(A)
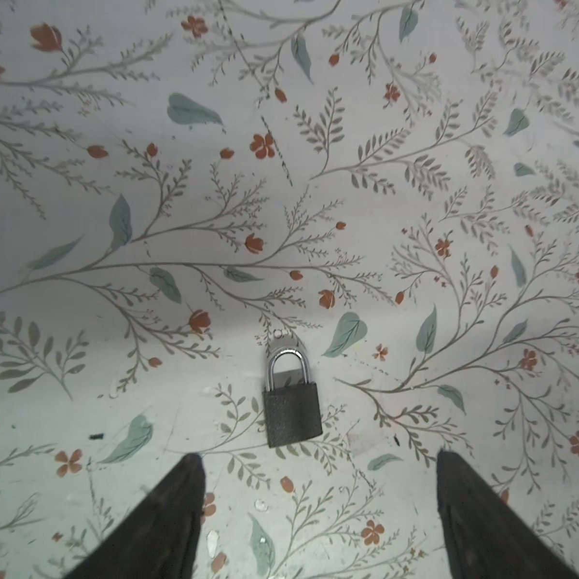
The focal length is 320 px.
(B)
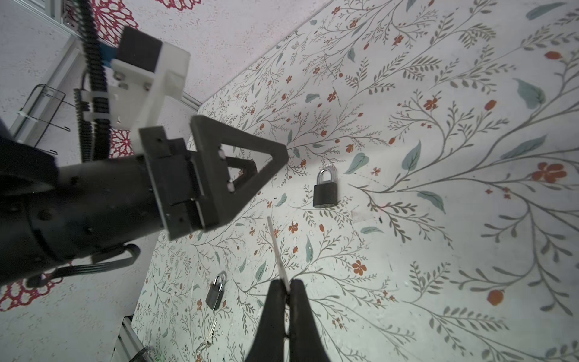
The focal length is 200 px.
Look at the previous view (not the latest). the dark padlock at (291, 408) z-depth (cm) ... 19
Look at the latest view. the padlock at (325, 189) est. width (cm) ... 3
